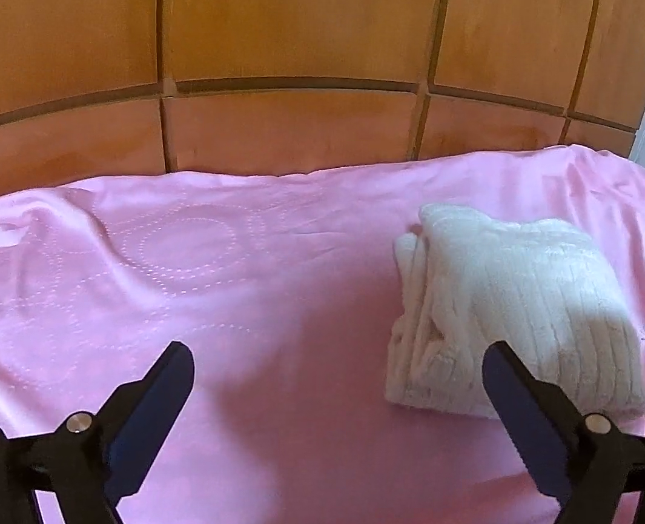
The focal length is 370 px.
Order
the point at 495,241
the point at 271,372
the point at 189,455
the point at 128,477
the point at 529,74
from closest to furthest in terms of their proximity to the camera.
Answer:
the point at 128,477, the point at 189,455, the point at 271,372, the point at 495,241, the point at 529,74

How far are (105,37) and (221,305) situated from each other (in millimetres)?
361

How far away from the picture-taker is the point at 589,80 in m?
0.569

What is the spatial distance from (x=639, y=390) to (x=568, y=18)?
0.653m

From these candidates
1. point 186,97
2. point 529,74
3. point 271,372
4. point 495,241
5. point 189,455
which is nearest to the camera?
point 189,455

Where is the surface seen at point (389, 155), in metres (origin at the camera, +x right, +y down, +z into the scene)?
(0.107, -0.171, 0.576)

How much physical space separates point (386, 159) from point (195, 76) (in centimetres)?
31.9

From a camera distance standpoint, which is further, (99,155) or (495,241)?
(99,155)

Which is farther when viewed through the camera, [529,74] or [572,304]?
[529,74]

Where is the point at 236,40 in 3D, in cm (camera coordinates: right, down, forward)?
(-11.1, -27.7, 40.2)

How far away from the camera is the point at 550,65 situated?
1.739 ft

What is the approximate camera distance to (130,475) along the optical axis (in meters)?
0.068

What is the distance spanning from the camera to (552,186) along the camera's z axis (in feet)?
1.748

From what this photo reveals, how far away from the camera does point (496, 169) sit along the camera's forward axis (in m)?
0.538

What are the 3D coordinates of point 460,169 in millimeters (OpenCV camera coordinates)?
(210, -139, 529)

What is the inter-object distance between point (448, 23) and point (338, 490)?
0.586 meters

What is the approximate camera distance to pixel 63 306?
0.289 metres

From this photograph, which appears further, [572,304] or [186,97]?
[186,97]

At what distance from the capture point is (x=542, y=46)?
502 mm

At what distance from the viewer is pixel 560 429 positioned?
0.065m

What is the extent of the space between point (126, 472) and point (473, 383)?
0.705 ft

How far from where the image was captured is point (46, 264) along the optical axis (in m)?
0.322

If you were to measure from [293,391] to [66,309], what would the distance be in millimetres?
224
